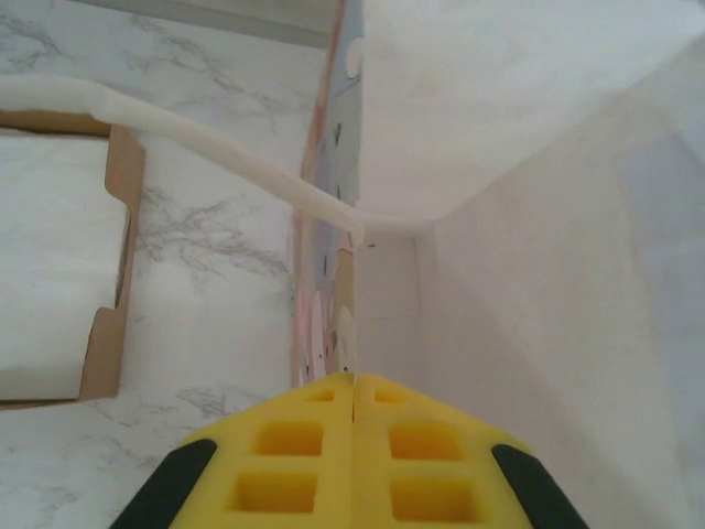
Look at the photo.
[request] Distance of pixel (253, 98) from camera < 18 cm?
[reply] No.
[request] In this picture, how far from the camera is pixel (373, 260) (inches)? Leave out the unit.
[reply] 14.2
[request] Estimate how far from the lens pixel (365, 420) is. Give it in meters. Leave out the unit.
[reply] 0.070
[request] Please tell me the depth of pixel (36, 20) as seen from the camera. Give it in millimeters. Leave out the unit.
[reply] 387
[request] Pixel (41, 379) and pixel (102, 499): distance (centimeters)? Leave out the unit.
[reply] 9.8
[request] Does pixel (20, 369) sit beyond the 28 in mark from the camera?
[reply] No.
